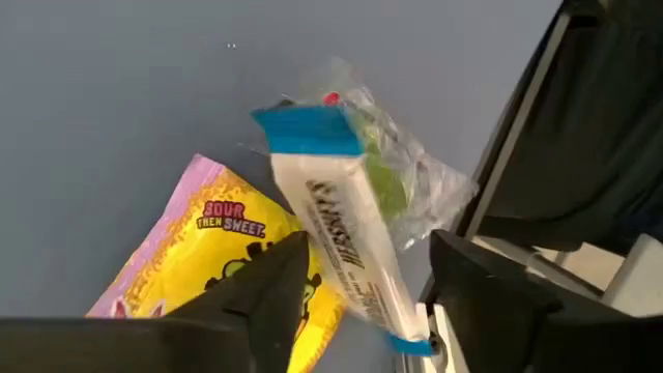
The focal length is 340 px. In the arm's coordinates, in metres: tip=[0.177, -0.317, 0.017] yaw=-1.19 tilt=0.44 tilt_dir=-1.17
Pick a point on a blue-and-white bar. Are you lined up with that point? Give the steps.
Blue-and-white bar: at (347, 224)
Where the gripper would land: (365, 248)
Offset right in the picture ≈ -0.014 m
Offset up in the picture ≈ 0.018 m
Picture right, in the arm's axes = (cos(yaw), sin(yaw)) = (cos(-1.19), sin(-1.19)) = (0.372, -0.928)
Picture up, in the arm's axes = (-sin(yaw), cos(yaw)) = (0.928, 0.372)
Move = offset right * picture right + offset up * picture up = -0.014 * (0.372, -0.928) + 0.018 * (0.928, 0.372) = (0.011, 0.020) m
Target = tip + move = (0.177, -0.317) + (0.011, 0.020) = (0.188, -0.297) m
Distance to move = sqrt(0.011^2 + 0.020^2) = 0.023 m
Lined up (within 0.02 m)? 0.023 >= 0.02, so no
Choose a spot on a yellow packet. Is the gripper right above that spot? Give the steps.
Yellow packet: at (197, 258)
Where the gripper would land: (365, 248)
Offset right in the picture ≈ -0.051 m
Offset up in the picture ≈ 0.007 m (measured parallel to the ground, though from here the point appears below the landing spot)
Picture right, in the arm's axes = (cos(yaw), sin(yaw)) = (cos(-1.19), sin(-1.19)) = (0.372, -0.928)
Picture up, in the arm's axes = (-sin(yaw), cos(yaw)) = (0.928, 0.372)
Move = offset right * picture right + offset up * picture up = -0.051 * (0.372, -0.928) + 0.007 * (0.928, 0.372) = (-0.012, 0.050) m
Target = tip + move = (0.177, -0.317) + (-0.012, 0.050) = (0.165, -0.267) m
Distance to move = sqrt((-0.012)^2 + 0.050^2) = 0.051 m
Lined up (within 0.02 m)? 0.051 >= 0.02, so no
